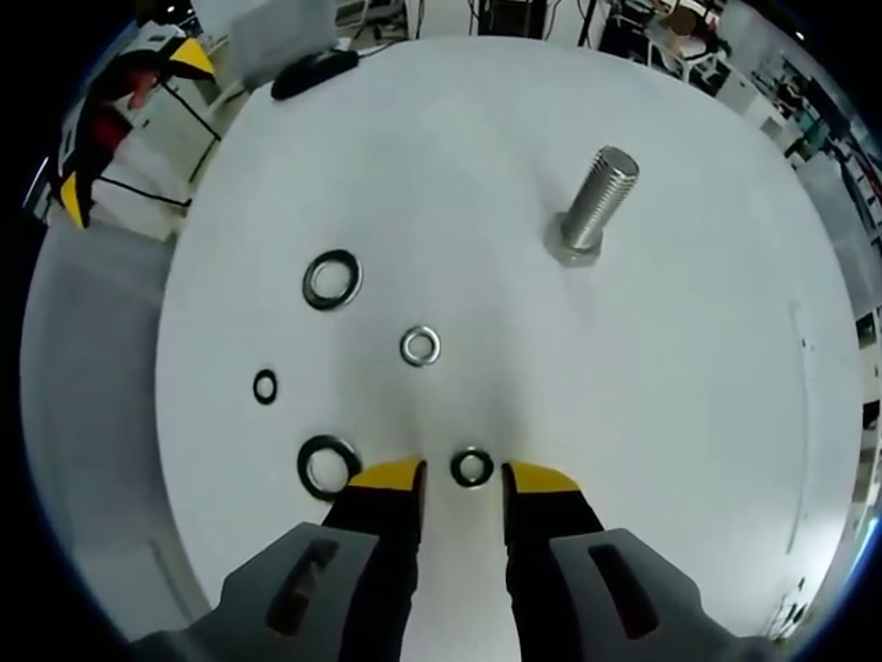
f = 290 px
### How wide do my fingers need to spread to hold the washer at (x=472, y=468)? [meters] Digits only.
0.019

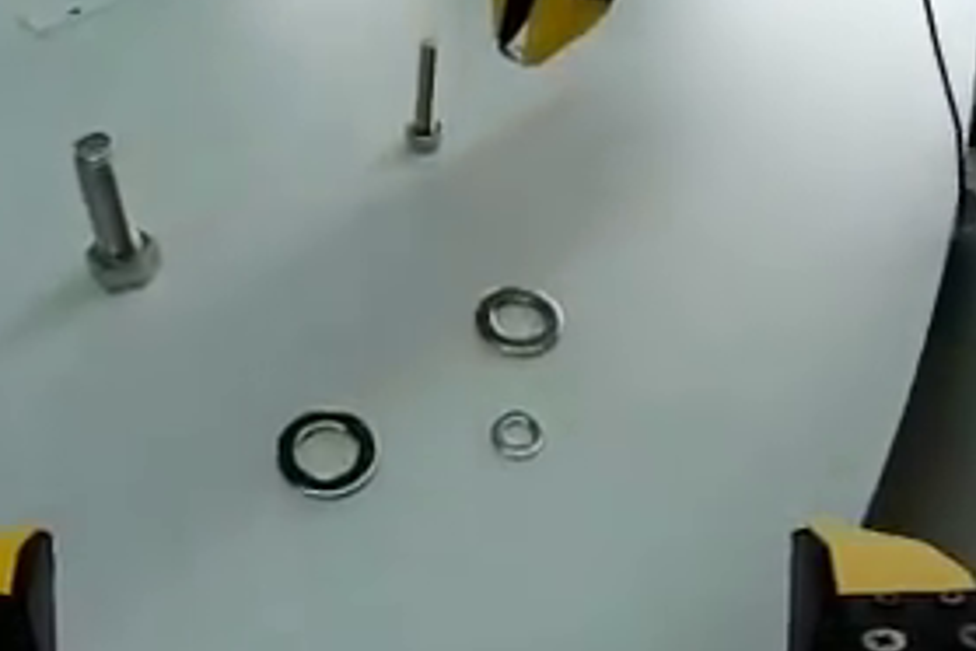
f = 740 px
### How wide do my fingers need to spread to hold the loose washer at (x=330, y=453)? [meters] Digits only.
0.034

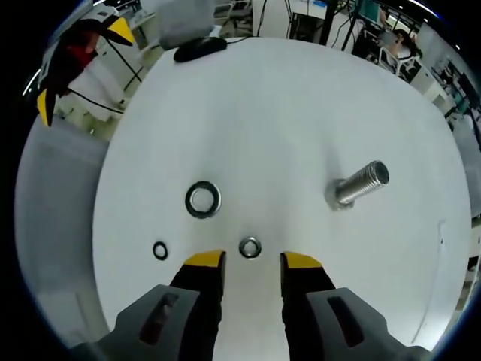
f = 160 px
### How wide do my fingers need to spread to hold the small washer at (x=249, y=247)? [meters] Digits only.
0.019

